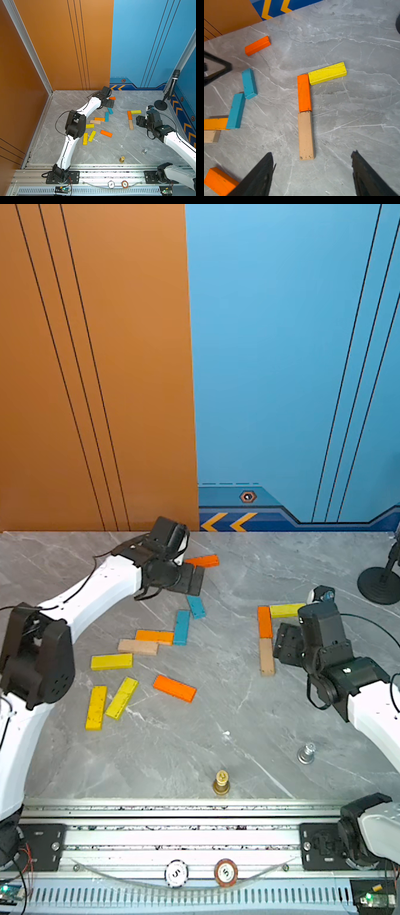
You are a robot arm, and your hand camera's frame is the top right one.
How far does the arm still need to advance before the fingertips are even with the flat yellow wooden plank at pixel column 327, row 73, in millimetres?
199 millimetres
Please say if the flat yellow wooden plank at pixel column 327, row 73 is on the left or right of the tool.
Right
